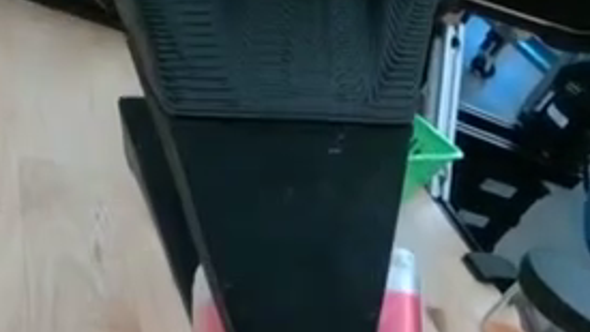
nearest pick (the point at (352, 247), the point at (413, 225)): point at (352, 247)
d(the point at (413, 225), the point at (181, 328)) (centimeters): 25
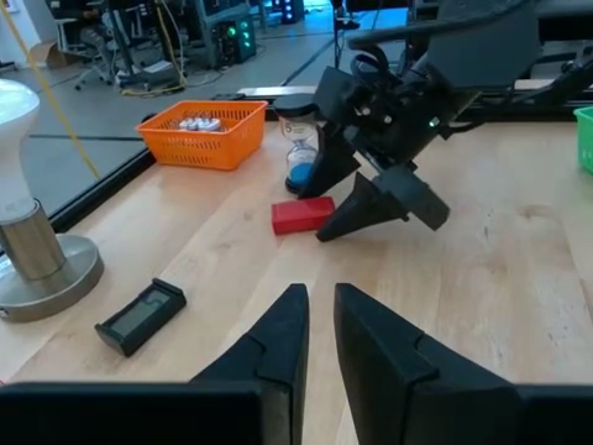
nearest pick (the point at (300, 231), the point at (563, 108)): point at (300, 231)
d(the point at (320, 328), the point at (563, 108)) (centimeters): 44
